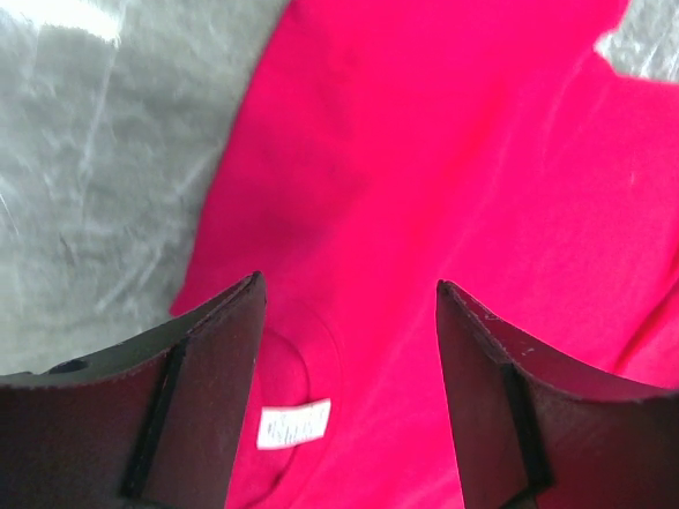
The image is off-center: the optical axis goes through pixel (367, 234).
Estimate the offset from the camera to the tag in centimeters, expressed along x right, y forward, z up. -4.7, 25.6, -11.0
